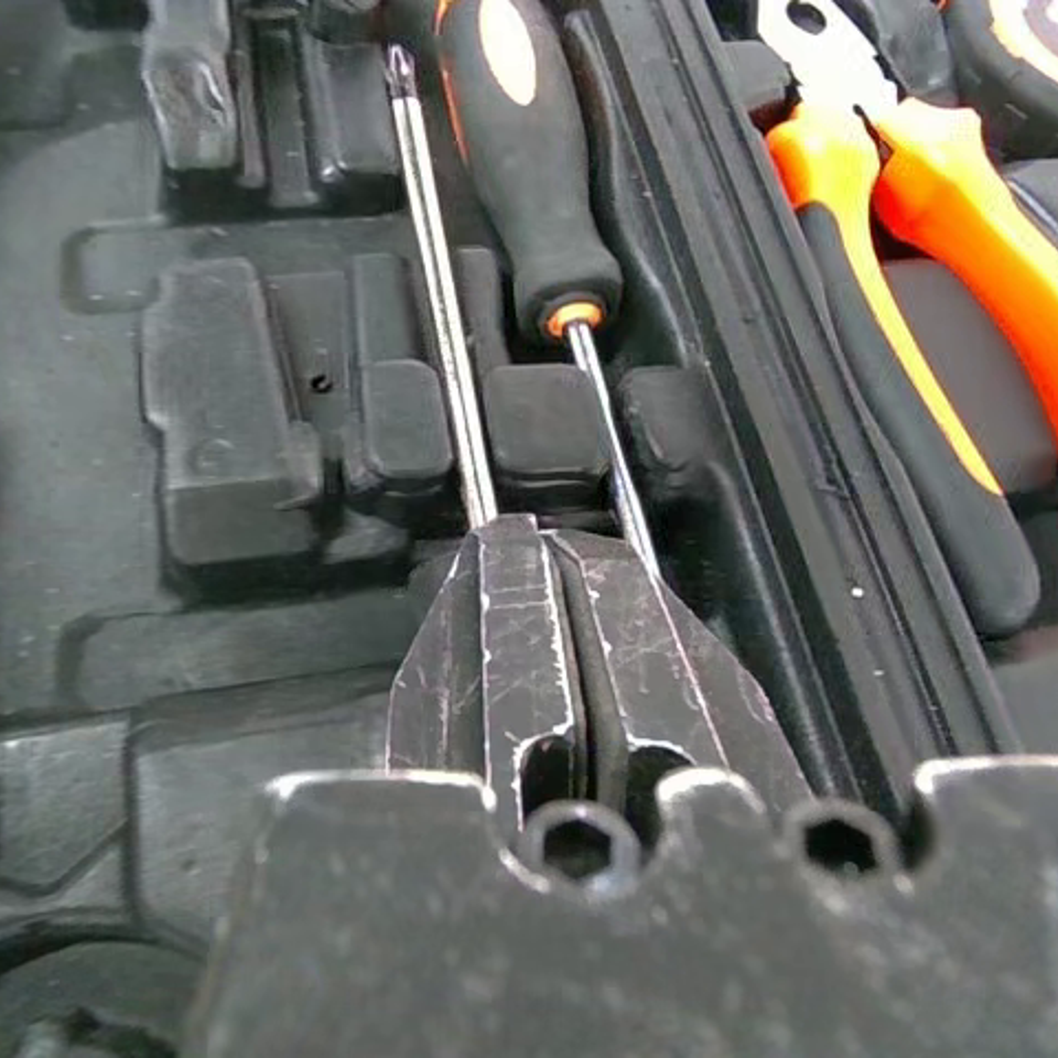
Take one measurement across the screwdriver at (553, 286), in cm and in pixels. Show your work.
True span ≈ 1.8 cm
Edges: (513, 297), (620, 269)
Span in the image = sqrt((620 - 513)^2 + (297 - 269)^2) = 111 px
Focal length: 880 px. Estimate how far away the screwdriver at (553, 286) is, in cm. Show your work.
Distance = focal length * true span / span in the image = 880 * 1.8 / 111 = 14.3 cm
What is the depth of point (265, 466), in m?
0.12
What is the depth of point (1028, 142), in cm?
17.7
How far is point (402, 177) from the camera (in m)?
0.16
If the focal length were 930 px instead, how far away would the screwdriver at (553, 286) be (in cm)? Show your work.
Distance = focal length * true span / span in the image = 930 * 1.8 / 111 = 15.1 cm
